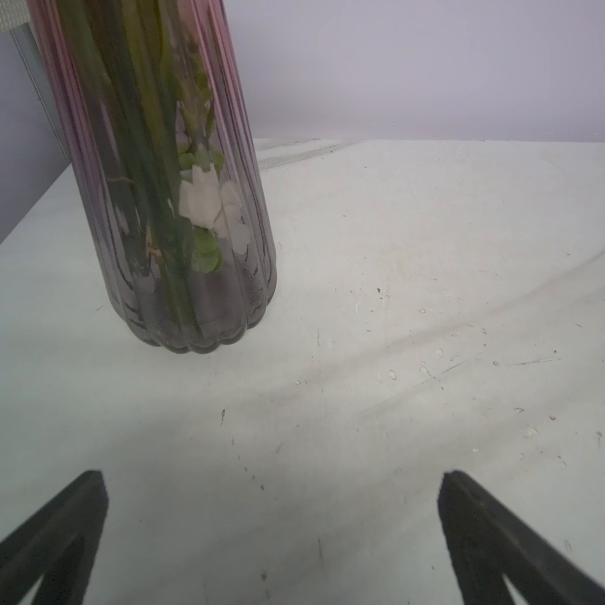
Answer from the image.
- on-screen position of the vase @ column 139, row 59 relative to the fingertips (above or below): above
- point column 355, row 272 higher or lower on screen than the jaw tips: higher
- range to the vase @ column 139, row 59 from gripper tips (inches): 5.3
